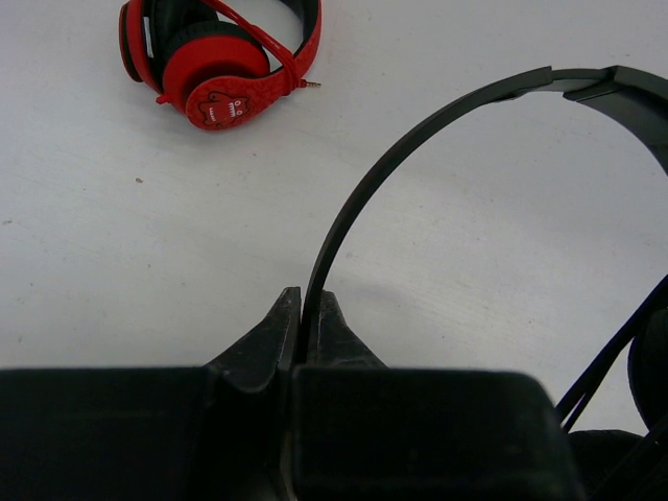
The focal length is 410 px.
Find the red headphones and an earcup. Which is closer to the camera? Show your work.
Red headphones: pixel (205, 63), depth ≈ 30.4 cm
Earcup: pixel (648, 355), depth ≈ 13.6 cm
Comparison: 13.6 < 30.4
Answer: earcup
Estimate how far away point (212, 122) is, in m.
0.338
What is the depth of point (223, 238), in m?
0.359
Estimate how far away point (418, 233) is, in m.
0.362
